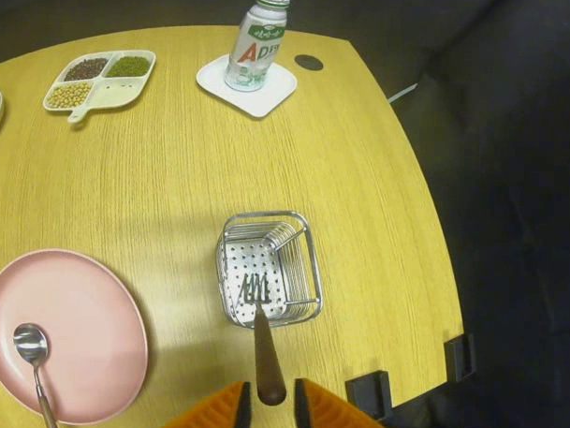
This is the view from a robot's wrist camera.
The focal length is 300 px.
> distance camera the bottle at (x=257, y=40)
0.331 m
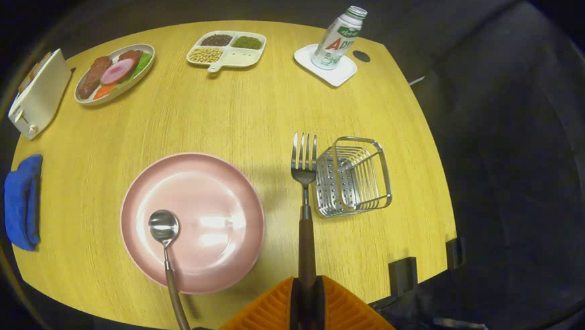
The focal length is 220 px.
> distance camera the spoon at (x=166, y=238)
0.235 m
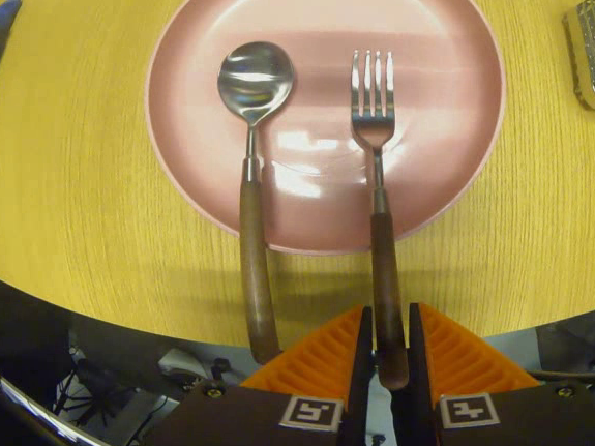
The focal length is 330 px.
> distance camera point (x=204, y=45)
0.171 m
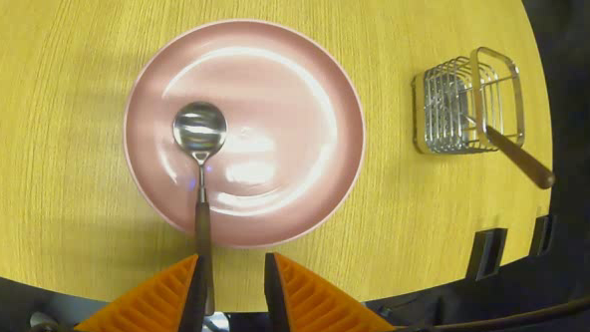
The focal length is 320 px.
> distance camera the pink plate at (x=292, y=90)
0.281 m
